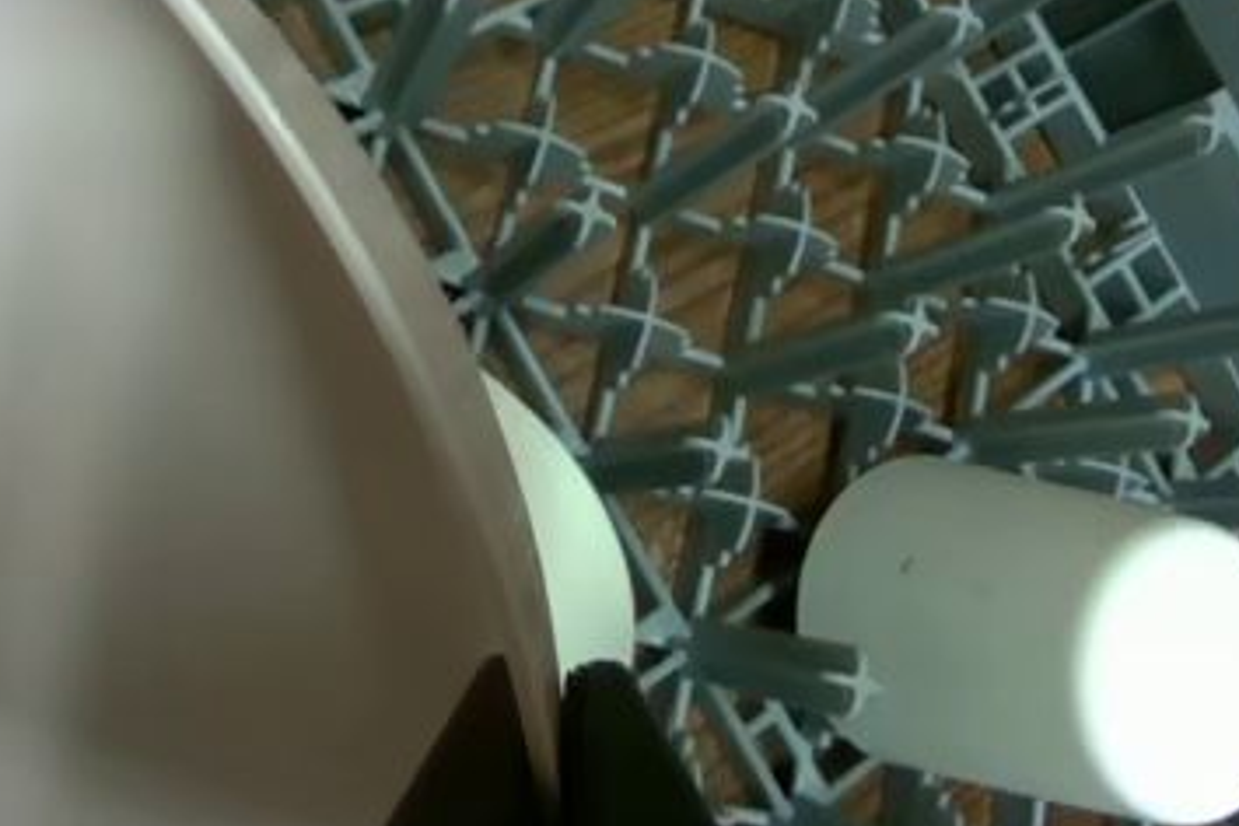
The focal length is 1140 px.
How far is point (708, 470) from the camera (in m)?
0.225
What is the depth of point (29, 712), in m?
0.105
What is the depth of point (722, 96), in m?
0.318
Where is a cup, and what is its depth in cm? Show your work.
Position in the image: (1051, 645)
Edge pixels: (1016, 791), (1085, 491)
Apparent span = sqrt((1085 - 1016)**2 + (791 - 491)**2) = 308 px
Physical span ~ 6.3 cm
Depth = focal length * physical span / apparent span = 1140 * 6.3 / 308 = 23.3 cm
